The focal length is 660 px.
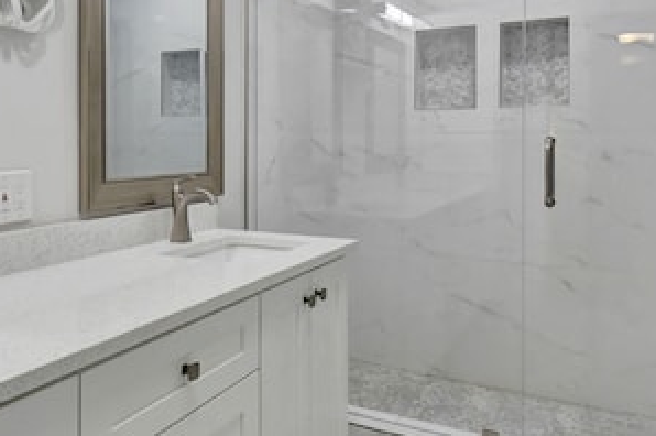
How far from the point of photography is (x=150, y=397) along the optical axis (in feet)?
3.88

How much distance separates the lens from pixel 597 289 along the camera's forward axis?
276cm

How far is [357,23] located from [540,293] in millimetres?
1382

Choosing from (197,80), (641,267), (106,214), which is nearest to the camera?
(106,214)

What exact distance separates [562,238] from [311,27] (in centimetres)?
136

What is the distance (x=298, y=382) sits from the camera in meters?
1.77

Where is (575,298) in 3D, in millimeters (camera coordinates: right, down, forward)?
(973, 310, 2782)

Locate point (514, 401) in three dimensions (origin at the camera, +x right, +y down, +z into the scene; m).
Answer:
(0.73, 0.73, 2.80)

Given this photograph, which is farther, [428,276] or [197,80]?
[428,276]

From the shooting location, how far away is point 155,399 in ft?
3.92

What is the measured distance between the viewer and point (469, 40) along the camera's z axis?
2.78 metres

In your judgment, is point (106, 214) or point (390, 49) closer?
point (106, 214)

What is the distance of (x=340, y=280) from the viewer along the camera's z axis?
2.05 metres

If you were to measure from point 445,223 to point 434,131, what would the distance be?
0.40 meters

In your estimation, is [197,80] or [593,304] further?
[593,304]

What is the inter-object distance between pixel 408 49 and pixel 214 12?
93cm

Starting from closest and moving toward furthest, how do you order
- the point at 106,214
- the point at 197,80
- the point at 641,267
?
the point at 106,214
the point at 197,80
the point at 641,267

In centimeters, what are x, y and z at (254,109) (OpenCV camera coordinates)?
(-31, -45, 265)

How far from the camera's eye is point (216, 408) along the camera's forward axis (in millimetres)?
1394

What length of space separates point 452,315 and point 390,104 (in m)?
0.95

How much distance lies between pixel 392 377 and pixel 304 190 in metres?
0.91

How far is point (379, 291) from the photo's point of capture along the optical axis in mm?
3031

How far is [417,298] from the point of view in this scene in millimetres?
3005
